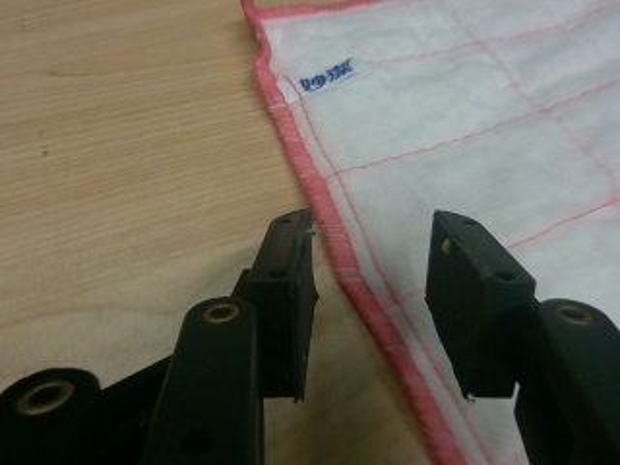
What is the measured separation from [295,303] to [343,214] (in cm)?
6.1

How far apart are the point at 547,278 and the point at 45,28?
0.210m

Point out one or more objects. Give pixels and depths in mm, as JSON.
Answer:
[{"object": "small blue label", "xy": [328, 80], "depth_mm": 163}, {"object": "red hem", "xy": [349, 264], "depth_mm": 123}]

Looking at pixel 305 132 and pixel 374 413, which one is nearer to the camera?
pixel 374 413

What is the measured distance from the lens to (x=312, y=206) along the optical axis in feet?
0.437

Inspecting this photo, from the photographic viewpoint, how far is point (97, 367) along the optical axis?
0.107 m

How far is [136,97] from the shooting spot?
156 millimetres

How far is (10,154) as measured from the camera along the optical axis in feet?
0.463

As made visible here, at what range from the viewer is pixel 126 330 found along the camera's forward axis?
0.112 m

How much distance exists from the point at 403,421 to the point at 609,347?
56 millimetres

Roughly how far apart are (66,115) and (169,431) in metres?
0.138

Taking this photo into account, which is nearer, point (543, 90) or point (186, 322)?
point (186, 322)

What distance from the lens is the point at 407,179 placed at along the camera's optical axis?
140 millimetres

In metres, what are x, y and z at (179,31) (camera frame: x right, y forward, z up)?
(-0.054, 0.176, 0.083)

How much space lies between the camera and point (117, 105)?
0.503 ft

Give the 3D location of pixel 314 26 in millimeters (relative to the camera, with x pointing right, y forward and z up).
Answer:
(2, 181, 89)

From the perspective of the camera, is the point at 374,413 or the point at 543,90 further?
the point at 543,90

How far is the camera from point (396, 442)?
0.325ft
